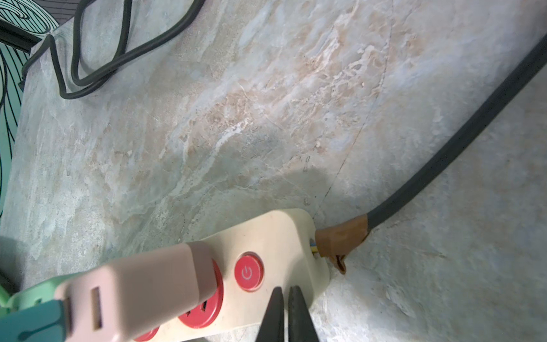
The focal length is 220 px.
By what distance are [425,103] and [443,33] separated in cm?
3.4

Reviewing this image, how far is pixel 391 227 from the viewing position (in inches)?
4.11

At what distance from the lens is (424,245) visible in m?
0.097

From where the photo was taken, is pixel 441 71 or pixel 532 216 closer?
pixel 532 216

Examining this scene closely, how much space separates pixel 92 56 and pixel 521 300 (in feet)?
1.496

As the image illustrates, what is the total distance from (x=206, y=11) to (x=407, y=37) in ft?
0.537

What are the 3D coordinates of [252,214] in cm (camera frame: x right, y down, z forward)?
(-1.3, 2.7, 14.2)

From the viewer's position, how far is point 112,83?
254 millimetres

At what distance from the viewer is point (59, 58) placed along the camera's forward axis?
365 millimetres

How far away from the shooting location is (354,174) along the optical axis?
11.6cm

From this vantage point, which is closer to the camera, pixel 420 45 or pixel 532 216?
pixel 532 216

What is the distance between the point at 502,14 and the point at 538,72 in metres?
0.030

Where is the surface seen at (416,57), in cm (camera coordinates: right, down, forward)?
(7.3, -5.4, 10.9)

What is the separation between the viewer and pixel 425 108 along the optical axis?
104mm

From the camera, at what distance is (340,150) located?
0.396 feet

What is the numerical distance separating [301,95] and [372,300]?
0.114 m

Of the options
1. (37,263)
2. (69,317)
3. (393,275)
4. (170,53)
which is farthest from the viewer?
(37,263)

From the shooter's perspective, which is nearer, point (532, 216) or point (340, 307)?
point (532, 216)

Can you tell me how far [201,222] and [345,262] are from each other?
0.105 metres

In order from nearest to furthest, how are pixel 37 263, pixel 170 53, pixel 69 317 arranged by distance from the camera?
pixel 69 317, pixel 170 53, pixel 37 263

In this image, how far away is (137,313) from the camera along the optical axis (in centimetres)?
7.9

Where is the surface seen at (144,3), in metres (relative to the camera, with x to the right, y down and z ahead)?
(-0.145, -0.176, 0.255)

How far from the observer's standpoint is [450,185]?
0.096m
